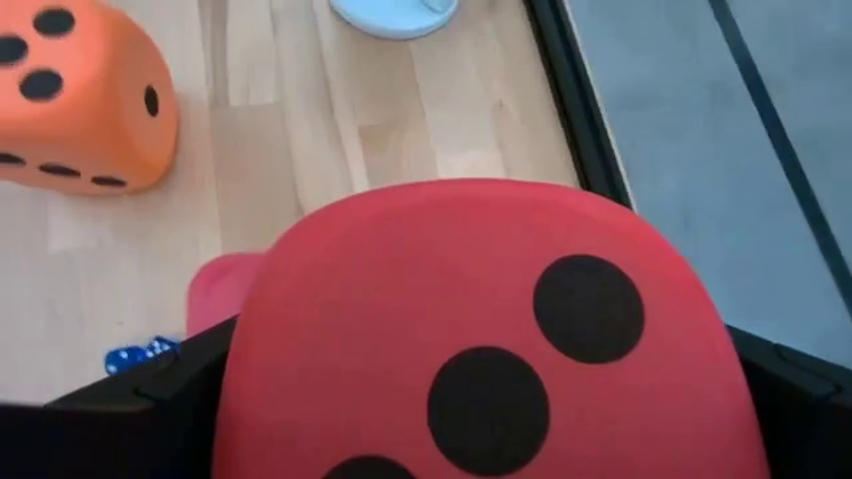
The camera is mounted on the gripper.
direction to move the orange die at pixel (x=87, y=91) to reach the red die at pixel (x=481, y=337), left or right: right
In this shot, the vertical image direction of the red die at pixel (x=481, y=337) with respect to the orange die at pixel (x=87, y=91) is down.
toward the red die at pixel (x=481, y=337), the camera-relative depth direction for the orange die at pixel (x=87, y=91): closer
